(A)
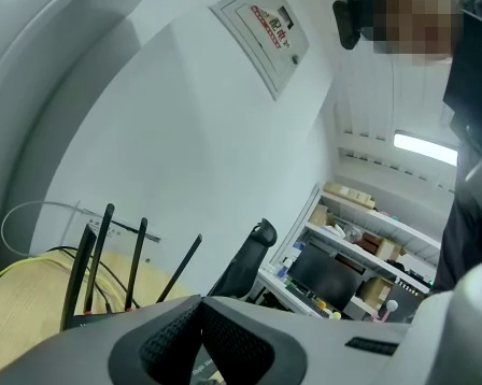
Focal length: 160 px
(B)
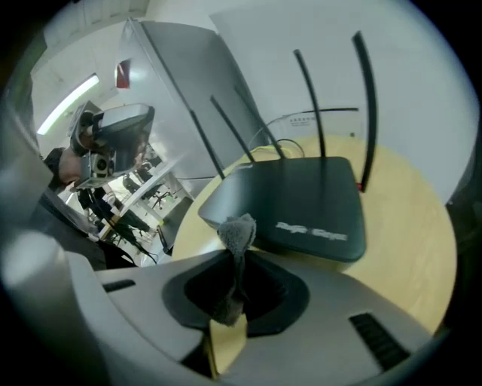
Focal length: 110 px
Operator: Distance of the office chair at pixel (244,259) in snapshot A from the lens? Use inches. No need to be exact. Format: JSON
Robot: {"result_in": 47}
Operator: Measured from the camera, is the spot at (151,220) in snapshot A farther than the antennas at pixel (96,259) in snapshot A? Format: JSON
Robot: {"result": true}
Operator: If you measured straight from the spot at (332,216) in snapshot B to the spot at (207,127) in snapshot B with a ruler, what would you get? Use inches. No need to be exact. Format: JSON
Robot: {"result_in": 20}
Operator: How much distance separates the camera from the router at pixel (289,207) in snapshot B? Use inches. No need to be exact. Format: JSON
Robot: {"result_in": 6}
